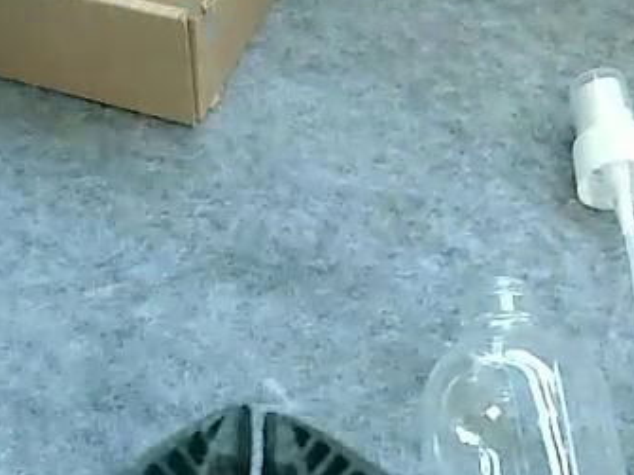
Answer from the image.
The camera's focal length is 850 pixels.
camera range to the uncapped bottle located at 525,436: 20.7 centimeters
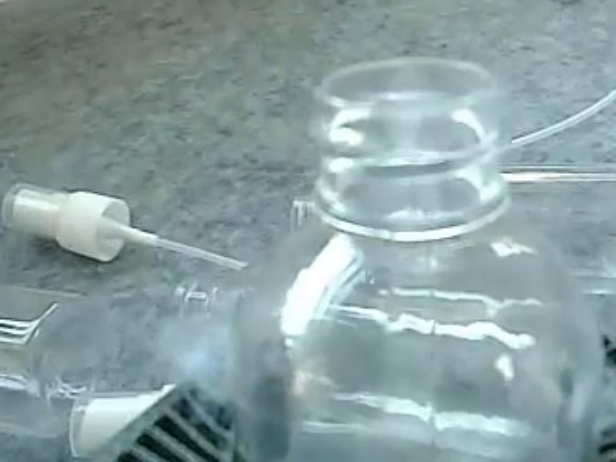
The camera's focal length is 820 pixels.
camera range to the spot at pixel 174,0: 44.2 centimeters
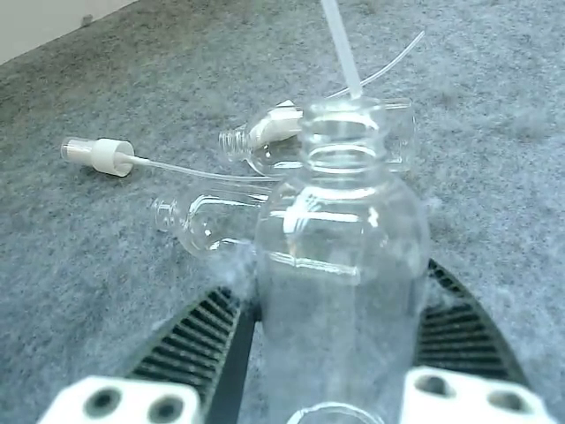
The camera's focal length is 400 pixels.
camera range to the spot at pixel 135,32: 38.3 centimeters
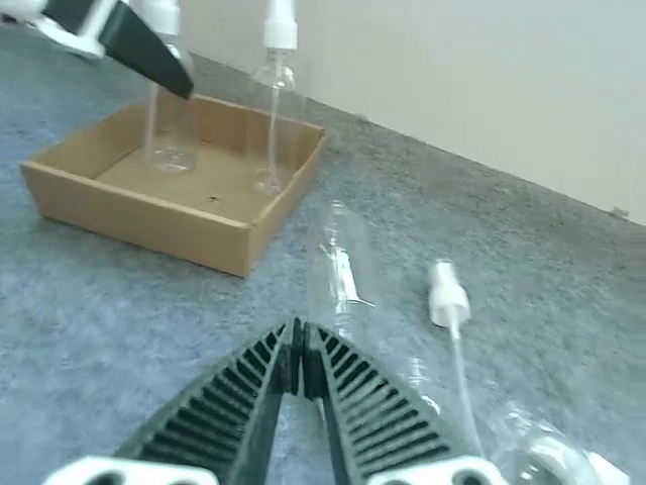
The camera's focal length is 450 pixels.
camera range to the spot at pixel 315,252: 31.4 centimeters
